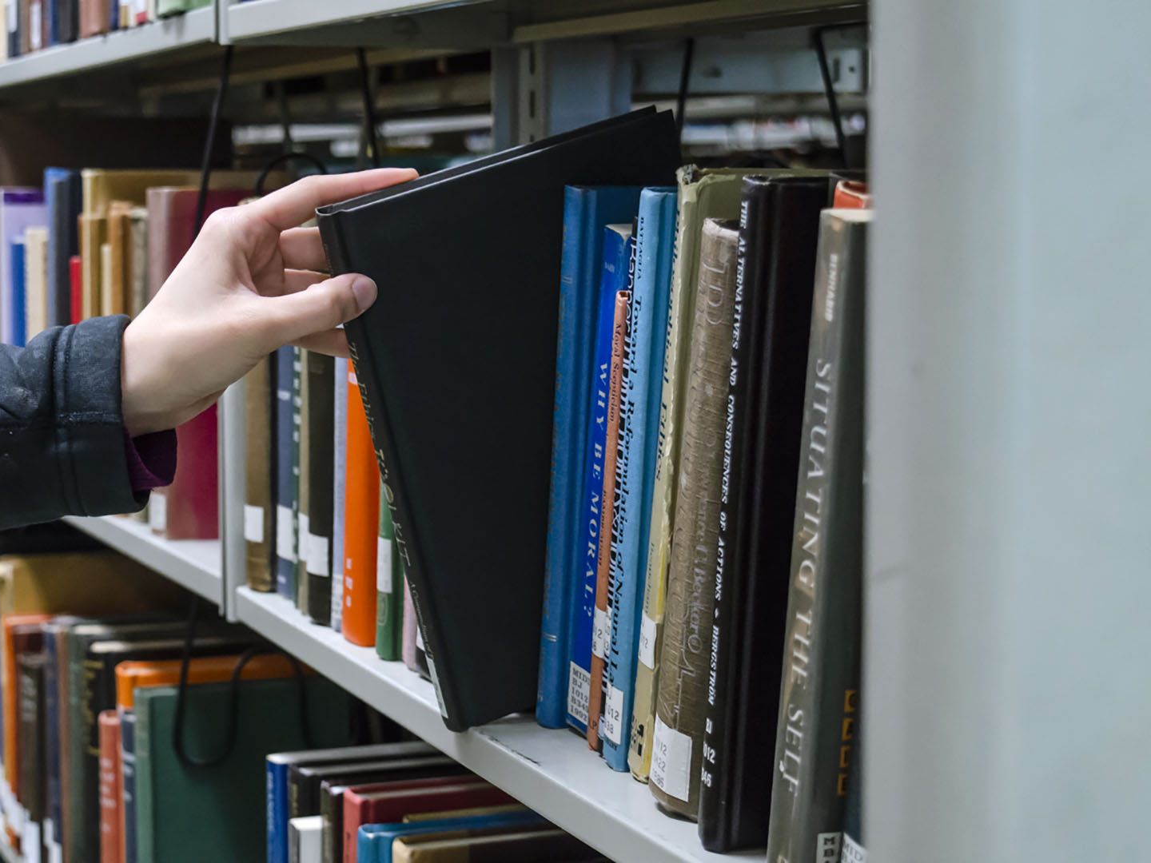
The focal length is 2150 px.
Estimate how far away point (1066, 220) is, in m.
0.58
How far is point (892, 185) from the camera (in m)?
0.60
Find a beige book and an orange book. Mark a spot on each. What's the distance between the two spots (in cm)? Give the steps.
Beige book: at (685, 275), depth ≈ 81.2 cm
Orange book: at (605, 530), depth ≈ 88.3 cm
Gap across the image ≈ 10.2 cm
Depth gap = 88.3 - 81.2 = 7.1 cm
Straight-line distance = √(gap across the image² + depth gap²) = √(10.2² + 7.1²) = 12.4 cm
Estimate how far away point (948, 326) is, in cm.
59.3
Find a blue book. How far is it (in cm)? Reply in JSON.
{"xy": [635, 461], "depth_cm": 85.6}
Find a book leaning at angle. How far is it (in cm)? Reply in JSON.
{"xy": [421, 399], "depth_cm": 88.8}
